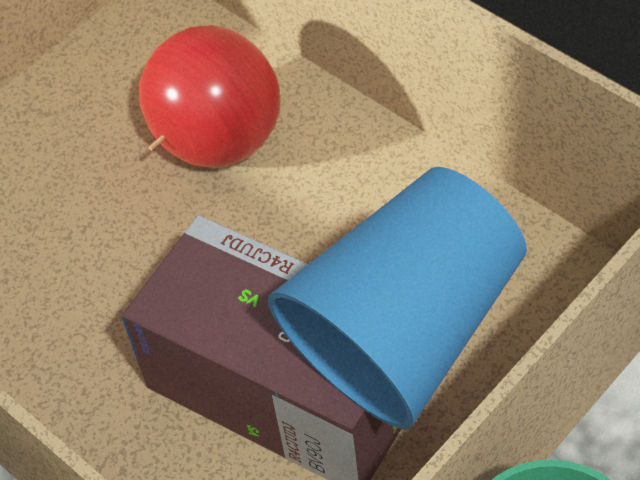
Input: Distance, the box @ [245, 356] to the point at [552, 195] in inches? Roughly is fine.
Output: I get 8 in.
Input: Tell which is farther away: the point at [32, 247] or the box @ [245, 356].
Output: I'd go with the point at [32, 247].
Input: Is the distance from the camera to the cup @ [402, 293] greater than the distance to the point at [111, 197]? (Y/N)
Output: N
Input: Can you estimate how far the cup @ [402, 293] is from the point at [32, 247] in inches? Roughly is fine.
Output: I get 11 in.
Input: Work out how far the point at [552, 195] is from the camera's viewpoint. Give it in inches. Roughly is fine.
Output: Around 30 in.
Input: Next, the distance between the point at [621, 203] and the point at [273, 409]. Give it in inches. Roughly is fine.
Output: That's roughly 8 in.
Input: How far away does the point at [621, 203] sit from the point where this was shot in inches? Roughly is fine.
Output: Roughly 28 in from the viewpoint.
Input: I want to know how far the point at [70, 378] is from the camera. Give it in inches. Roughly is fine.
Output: It's roughly 28 in from the lens.
